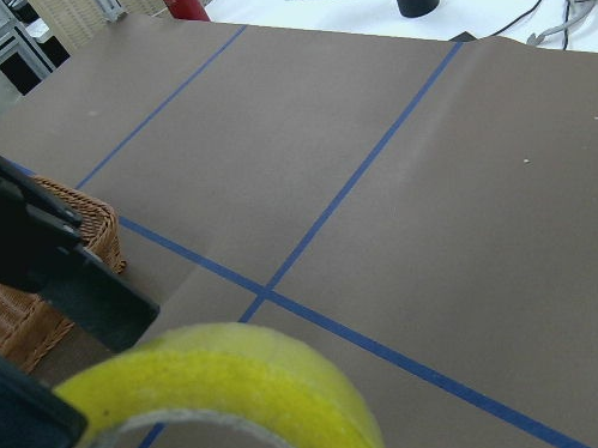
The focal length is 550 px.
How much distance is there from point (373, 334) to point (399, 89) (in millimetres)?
334

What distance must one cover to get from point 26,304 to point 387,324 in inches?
16.78

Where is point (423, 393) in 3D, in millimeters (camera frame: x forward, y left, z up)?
(414, -95, -129)

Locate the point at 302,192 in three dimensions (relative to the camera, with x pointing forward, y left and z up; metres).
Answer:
(0.615, -0.004, 0.035)

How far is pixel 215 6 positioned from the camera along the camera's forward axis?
1.306 meters

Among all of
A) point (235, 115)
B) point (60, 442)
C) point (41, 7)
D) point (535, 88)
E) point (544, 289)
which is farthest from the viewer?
point (41, 7)

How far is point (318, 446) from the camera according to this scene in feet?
0.379

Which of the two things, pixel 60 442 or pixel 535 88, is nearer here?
pixel 60 442

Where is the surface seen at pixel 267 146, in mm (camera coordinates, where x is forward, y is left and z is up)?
(695, 39, 96)

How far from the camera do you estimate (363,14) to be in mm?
1024

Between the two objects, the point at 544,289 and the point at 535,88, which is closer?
the point at 544,289

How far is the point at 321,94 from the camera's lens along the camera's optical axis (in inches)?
28.60

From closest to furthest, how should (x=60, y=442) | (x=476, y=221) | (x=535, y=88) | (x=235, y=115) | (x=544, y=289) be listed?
(x=60, y=442), (x=544, y=289), (x=476, y=221), (x=535, y=88), (x=235, y=115)

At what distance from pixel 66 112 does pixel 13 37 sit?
33.02 inches

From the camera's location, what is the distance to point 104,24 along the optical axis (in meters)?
1.210

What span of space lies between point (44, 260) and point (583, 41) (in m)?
0.780

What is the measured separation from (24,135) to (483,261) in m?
0.845

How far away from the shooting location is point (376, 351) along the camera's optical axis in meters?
0.453

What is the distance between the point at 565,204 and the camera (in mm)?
473

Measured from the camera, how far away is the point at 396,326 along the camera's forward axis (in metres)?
0.461

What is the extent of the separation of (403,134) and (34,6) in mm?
1402

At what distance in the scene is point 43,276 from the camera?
20.4 centimetres
